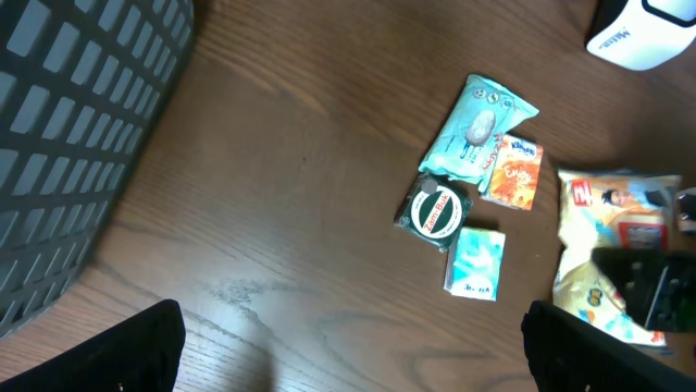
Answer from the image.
<question>ok so the spot at pixel (9, 322) and the spot at pixel (209, 342), which one is further away from the camera in this shot</question>
<answer>The spot at pixel (209, 342)</answer>
<question>ok so the spot at pixel (486, 125) and the spot at pixel (657, 66), which one is further away from the camera in this shot</question>
<answer>The spot at pixel (657, 66)</answer>
<question>how far between the spot at pixel (308, 150) and the spot at pixel (502, 288)</question>
<answer>10.8 inches</answer>
<question>Looking at this photo, what's the depth of the spot at pixel (308, 150)?</question>
<answer>15.3 inches</answer>
<question>Let me know the depth of the spot at pixel (502, 288).</question>
<answer>16.2 inches</answer>
<question>Quick check: how far is the spot at pixel (486, 125) from the spot at pixel (209, 342)?</question>
<answer>14.7 inches</answer>
<question>What is the distance between the camera and the spot at pixel (651, 93)?</question>
<answer>17.2 inches</answer>
